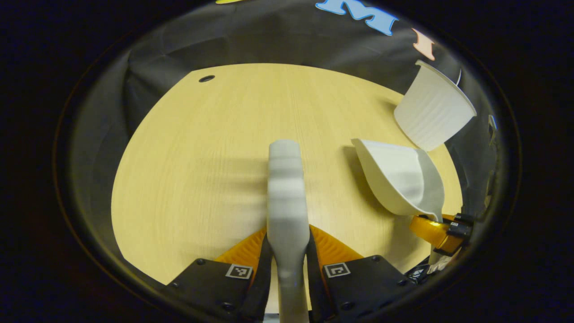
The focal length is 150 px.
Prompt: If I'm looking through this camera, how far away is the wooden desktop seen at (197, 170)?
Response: 21.3 centimeters.

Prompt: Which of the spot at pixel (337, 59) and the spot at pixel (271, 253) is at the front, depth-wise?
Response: The spot at pixel (271, 253).

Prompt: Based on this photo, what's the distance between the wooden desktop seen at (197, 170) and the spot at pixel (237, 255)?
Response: 18.3 centimeters.

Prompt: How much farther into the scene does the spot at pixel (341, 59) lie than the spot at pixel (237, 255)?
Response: 34.7 centimeters.

